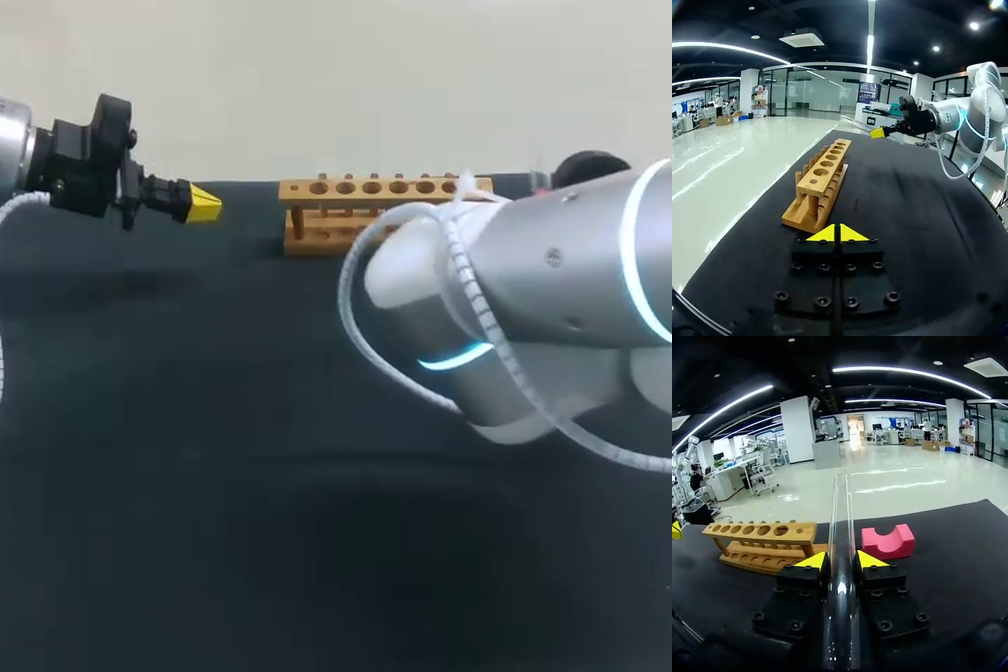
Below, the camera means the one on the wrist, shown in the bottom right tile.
Q1. Now find how far the surface at (928, 426) is from the wooden tube rack at (764, 539). No need to be exact. Spell it out.
A1. twenty-two feet

Q2. Let me know the depth of the surface at (772, 430). No need to be exact. Spell it out.
A2. sixteen feet

Q3. Which is the far one, the pink notched block at (887, 543) or the wooden tube rack at (764, 539)?
A3. the pink notched block

Q4. Range to the surface at (928, 426)? No need to be exact. Spell it out.
A4. sixteen feet

Q5. How far back from the lens is the surface at (824, 383)? No need to be exact. Spell it out.
A5. ten feet

